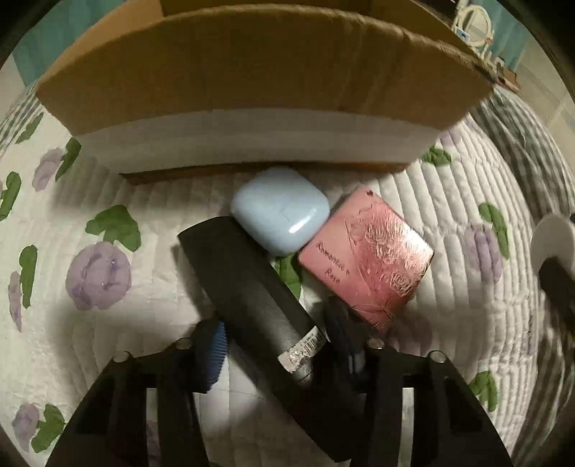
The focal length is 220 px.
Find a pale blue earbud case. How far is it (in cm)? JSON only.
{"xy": [280, 210], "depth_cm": 11.7}
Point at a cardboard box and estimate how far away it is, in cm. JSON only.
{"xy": [251, 75], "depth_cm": 6.0}
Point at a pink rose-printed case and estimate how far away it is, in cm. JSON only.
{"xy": [366, 251], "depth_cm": 12.2}
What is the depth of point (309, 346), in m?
0.092
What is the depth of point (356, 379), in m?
0.067
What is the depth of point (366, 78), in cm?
6.0
